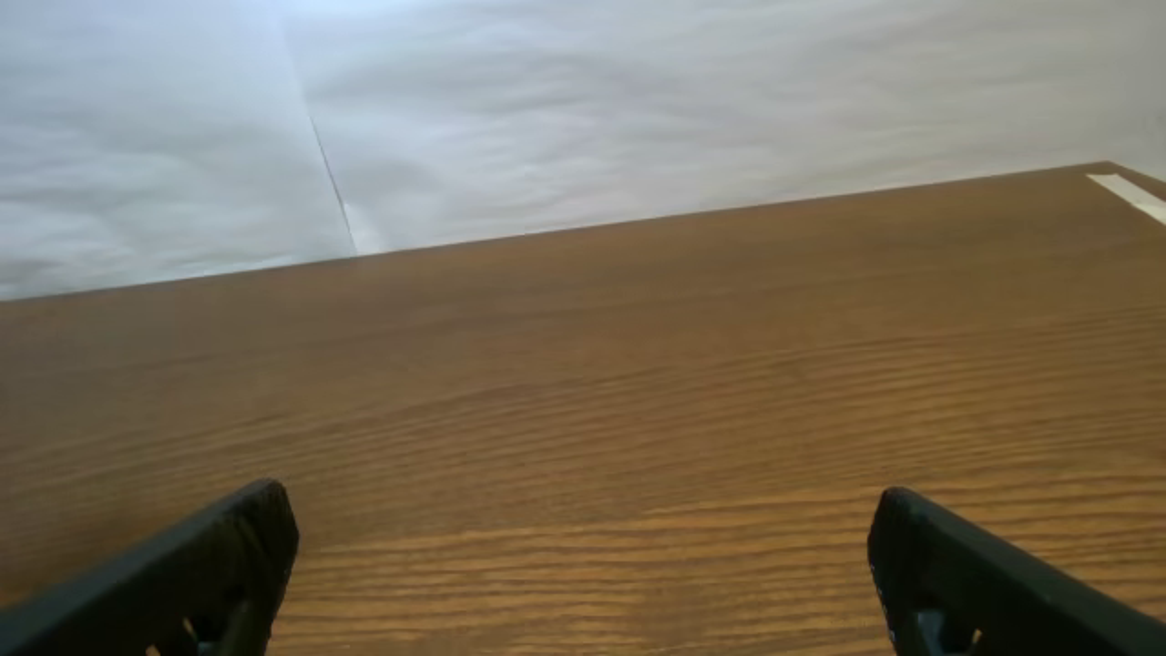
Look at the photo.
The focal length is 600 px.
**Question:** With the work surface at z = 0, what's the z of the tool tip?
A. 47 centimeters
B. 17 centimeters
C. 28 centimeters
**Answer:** B

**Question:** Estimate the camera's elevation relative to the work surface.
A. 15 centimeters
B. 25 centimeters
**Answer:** B

